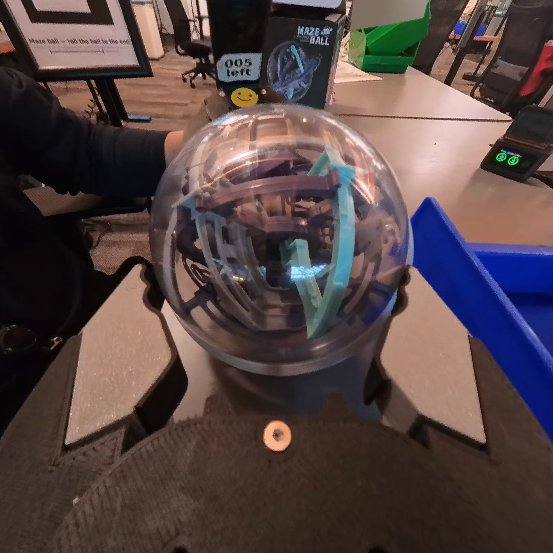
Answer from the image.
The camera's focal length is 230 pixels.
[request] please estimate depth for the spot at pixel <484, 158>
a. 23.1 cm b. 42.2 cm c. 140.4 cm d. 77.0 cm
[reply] b.
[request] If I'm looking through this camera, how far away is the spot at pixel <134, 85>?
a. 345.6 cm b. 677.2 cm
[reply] a.
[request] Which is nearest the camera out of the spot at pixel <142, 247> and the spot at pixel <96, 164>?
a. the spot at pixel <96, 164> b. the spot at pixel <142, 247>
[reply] a.
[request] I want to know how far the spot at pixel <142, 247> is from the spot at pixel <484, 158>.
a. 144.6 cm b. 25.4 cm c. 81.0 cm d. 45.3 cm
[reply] a.
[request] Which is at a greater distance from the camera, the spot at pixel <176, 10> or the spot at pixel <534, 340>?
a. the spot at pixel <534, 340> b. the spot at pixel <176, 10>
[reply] b.
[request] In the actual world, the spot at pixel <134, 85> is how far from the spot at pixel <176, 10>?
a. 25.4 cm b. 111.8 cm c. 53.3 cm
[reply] b.
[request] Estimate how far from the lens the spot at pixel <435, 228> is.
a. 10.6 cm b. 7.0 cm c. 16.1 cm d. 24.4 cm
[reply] c.
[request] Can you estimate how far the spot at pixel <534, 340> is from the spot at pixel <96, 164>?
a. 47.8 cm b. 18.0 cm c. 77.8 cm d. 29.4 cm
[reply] a.
